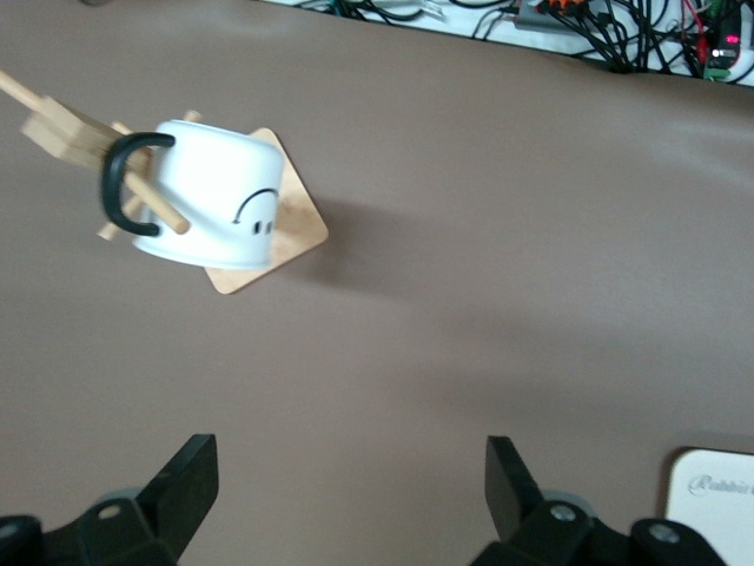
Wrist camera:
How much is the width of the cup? The cup has a width of 11.2 cm.
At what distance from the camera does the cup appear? The distance between the camera and the cup comes out to 29.7 cm.
